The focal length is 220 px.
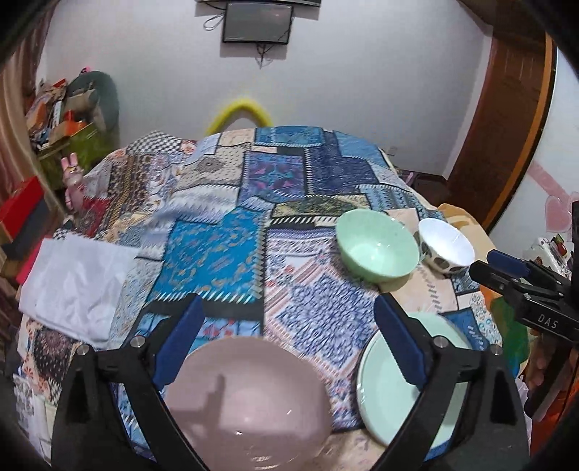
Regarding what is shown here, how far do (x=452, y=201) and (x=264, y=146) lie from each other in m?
2.096

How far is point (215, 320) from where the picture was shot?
26.3cm

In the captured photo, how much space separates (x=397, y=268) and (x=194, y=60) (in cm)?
151.2

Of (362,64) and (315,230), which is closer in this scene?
(315,230)

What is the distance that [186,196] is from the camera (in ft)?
1.647

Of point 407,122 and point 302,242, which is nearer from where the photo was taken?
point 302,242

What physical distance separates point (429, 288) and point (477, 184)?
2074 millimetres

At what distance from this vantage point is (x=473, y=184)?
159.0 centimetres

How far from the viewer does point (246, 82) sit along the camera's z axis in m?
1.165

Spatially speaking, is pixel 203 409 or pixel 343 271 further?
pixel 343 271

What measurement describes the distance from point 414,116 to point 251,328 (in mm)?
2020

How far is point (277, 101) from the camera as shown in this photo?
1307mm

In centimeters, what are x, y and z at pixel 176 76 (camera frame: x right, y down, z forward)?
(-72.4, -99.9, 101.2)

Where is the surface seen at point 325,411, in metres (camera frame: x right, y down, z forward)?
(0.035, 0.171, 0.162)

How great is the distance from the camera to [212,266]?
323 millimetres

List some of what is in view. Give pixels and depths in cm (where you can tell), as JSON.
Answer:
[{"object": "patchwork cloth", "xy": [282, 188], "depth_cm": 58.8}, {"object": "wooden door", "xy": [502, 120]}, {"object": "green bowl", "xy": [376, 252], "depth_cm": 37.2}, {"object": "folded white cloth", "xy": [76, 286]}, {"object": "white bowl", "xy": [446, 250], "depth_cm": 39.4}, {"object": "pink plate", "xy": [250, 402], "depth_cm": 18.8}]

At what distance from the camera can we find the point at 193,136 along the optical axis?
134.3 centimetres

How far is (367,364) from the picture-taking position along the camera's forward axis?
8.22 inches
